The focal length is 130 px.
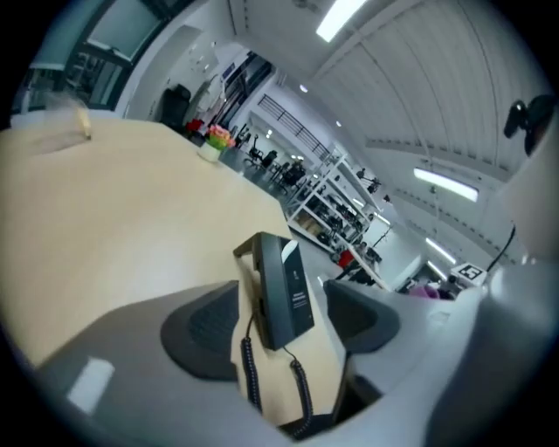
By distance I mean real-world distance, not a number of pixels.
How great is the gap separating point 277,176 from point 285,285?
5.41 meters

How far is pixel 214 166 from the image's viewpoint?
0.62 meters

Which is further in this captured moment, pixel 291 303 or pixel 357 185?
pixel 357 185

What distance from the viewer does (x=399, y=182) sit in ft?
9.15

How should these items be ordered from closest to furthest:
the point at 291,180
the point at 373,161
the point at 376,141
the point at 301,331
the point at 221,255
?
the point at 301,331, the point at 221,255, the point at 376,141, the point at 373,161, the point at 291,180

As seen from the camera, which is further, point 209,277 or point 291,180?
point 291,180

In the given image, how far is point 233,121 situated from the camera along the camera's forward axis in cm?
488.3

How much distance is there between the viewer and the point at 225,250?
0.26 m

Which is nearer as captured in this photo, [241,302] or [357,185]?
[241,302]

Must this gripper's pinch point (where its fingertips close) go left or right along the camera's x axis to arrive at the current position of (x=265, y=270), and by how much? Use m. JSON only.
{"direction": "left", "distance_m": 0.033}

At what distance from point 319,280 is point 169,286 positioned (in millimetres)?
2203

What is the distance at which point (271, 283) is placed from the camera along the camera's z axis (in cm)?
19.6

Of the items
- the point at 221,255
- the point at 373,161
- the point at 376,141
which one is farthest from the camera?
the point at 373,161

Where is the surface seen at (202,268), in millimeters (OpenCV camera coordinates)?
(-132, 81, 193)

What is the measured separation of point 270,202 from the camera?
2.614 ft

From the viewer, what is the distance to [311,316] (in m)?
0.22

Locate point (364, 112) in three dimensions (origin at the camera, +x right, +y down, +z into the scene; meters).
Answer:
(1.538, -1.999, 1.787)

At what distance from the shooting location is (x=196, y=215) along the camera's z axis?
280 millimetres

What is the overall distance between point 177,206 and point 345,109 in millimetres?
3303

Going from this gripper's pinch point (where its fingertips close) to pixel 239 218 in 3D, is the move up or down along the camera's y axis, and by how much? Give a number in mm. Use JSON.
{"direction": "up", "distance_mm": 58}

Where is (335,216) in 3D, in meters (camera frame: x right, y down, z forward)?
(1.299, -0.073, 3.015)

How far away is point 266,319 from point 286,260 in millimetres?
108

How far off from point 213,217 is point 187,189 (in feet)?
0.40

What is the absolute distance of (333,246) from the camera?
11.106 ft

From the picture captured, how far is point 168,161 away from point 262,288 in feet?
1.62

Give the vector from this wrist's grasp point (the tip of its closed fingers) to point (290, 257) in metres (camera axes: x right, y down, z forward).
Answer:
(0.010, 0.021, 0.140)

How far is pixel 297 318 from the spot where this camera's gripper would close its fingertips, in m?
0.14
